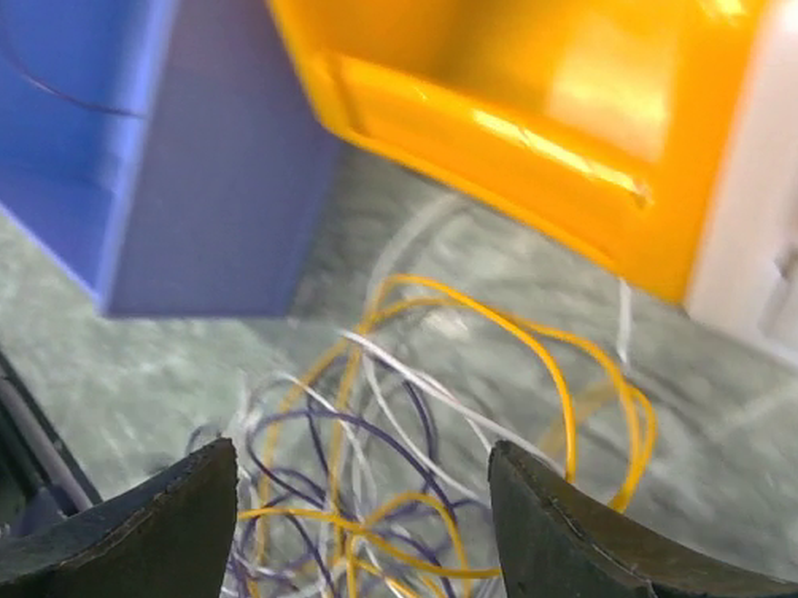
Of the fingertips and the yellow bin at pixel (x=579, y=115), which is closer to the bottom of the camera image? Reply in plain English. The fingertips are nearer the bottom of the camera image than the yellow bin at pixel (x=579, y=115).
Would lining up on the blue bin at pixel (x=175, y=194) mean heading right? No
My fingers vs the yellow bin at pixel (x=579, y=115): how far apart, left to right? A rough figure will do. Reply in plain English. The horizontal offset in the image from the tool tip to the yellow bin at pixel (x=579, y=115) is 6 centimetres to the right.
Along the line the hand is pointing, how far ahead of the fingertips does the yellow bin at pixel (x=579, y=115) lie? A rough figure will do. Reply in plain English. The remaining forward travel before the fingers are even with the yellow bin at pixel (x=579, y=115) is 8 centimetres.
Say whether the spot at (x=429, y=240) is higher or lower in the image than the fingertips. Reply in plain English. In the image, the spot at (x=429, y=240) appears higher than the fingertips.
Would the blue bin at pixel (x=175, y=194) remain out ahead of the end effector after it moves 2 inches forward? Yes
